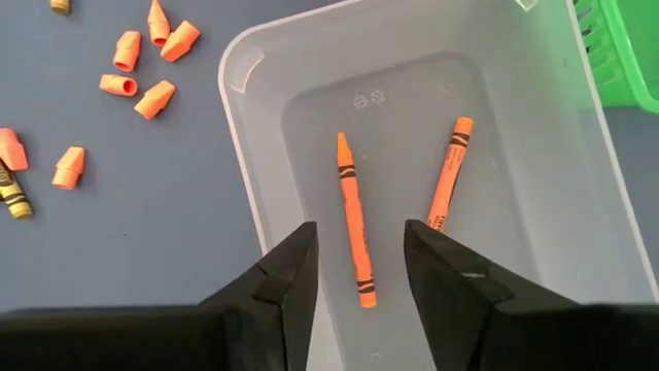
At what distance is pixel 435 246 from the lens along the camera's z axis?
0.273ft

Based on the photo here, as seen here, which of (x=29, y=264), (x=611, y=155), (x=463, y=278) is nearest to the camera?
(x=463, y=278)

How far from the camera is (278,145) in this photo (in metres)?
0.18

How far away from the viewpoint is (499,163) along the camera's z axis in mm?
175

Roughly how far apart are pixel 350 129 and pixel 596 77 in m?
0.11

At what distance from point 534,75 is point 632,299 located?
0.300 feet

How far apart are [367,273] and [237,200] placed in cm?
8.2

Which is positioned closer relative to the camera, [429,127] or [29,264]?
[429,127]

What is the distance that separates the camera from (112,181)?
196 millimetres

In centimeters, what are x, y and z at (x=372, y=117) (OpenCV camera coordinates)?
(2.5, -3.7, 18.2)

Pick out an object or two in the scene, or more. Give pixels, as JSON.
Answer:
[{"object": "clear bin", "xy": [535, 196]}]

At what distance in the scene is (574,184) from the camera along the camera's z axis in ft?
0.44

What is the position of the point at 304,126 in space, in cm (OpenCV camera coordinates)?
(-1.2, -3.3, 18.6)

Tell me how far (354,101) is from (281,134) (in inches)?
1.73

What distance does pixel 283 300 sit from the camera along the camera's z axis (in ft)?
0.20

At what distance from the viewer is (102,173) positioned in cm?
19.7

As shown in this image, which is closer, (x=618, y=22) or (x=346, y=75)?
(x=618, y=22)

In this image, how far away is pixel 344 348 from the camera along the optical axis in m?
0.18
